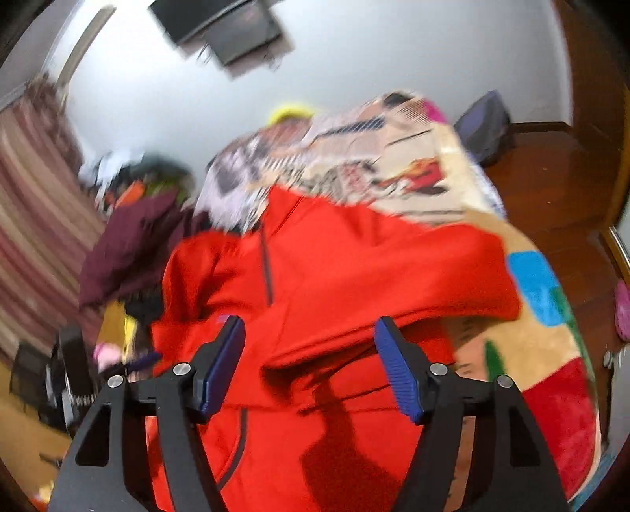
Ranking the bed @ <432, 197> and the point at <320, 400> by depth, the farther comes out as the bed @ <432, 197>.
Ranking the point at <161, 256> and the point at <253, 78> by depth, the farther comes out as the point at <253, 78>.
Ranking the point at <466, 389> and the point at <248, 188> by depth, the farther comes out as the point at <248, 188>.
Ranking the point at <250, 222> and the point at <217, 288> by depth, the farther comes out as the point at <250, 222>.
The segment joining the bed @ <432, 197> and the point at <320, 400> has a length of 35 centimeters.
